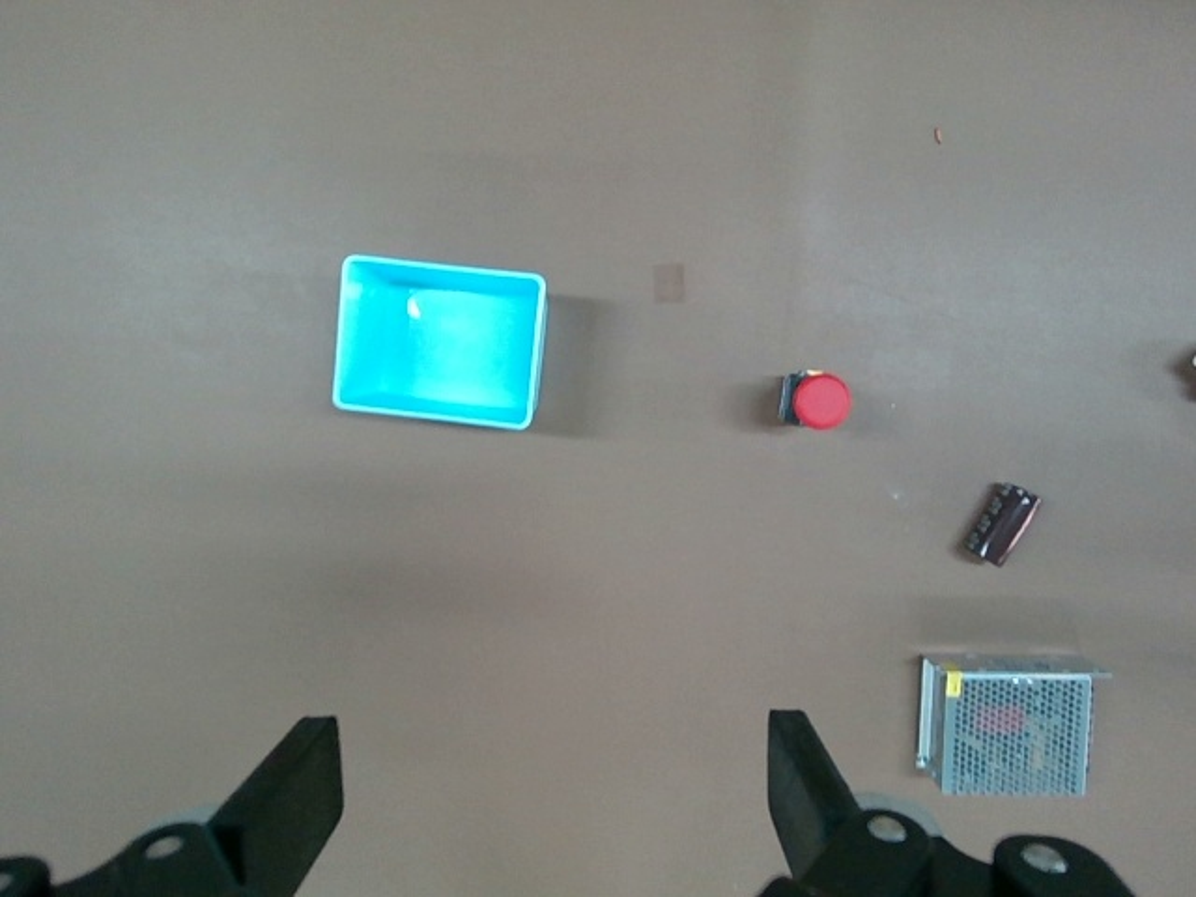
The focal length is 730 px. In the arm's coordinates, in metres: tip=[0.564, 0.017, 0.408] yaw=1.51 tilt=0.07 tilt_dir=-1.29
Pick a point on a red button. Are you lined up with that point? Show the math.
Red button: pixel (819, 397)
Spot straight below the gripper: (624, 475)
Offset right in the picture ≈ 0.136 m
Offset up in the picture ≈ 0.062 m
Picture right, in the arm's axes = (cos(yaw), sin(yaw)) = (cos(1.51), sin(1.51)) = (0.061, 0.998)
Picture up, in the arm's axes = (-sin(yaw), cos(yaw)) = (-0.998, 0.061)
Move = offset right × picture right + offset up × picture up = 0.136 × (0.061, 0.998) + 0.062 × (-0.998, 0.061) = (-0.054, 0.140) m
New position = tip + move = (0.564, 0.017) + (-0.054, 0.140) = (0.510, 0.157) m
Length of the move = √((-0.054)² + 0.140²) = 0.150 m
Lined up (within 0.02 m)? 0.150 ≥ 0.02, so no
